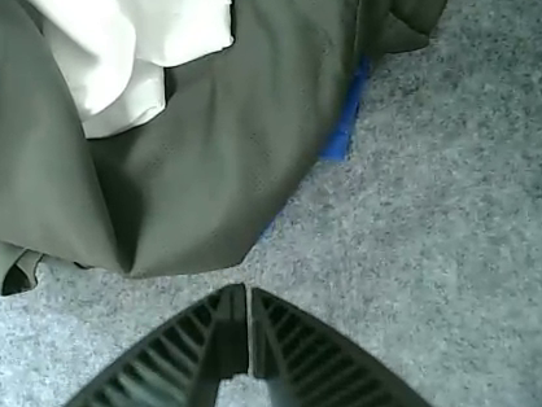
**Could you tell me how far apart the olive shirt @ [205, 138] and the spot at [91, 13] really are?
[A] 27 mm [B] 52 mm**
B

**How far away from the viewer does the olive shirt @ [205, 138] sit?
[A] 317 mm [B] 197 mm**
B

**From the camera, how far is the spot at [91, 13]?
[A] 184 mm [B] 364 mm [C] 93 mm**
A

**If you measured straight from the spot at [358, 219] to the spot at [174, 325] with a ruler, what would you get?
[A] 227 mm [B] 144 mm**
B

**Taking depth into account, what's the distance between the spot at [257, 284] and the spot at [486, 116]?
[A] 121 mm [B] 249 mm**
A

